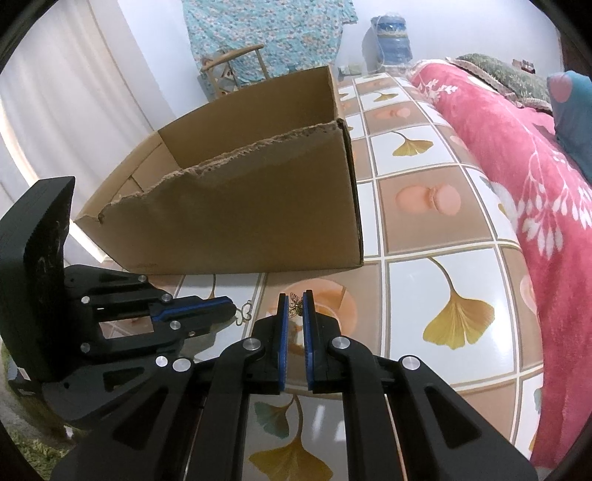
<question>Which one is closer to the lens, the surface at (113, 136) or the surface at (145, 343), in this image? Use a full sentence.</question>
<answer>Of the surface at (113, 136) and the surface at (145, 343), the lower depth value goes to the surface at (145, 343).</answer>
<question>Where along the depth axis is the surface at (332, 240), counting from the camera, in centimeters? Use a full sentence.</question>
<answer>The distance between the lens and the surface at (332, 240) is 14.5 centimetres.</answer>
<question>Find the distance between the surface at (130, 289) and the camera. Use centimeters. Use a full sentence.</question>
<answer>From the look of it, the surface at (130, 289) is 13.3 centimetres from the camera.</answer>
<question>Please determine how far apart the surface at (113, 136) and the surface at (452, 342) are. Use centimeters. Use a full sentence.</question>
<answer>A straight line from the surface at (113, 136) to the surface at (452, 342) would be 175.2 centimetres long.</answer>
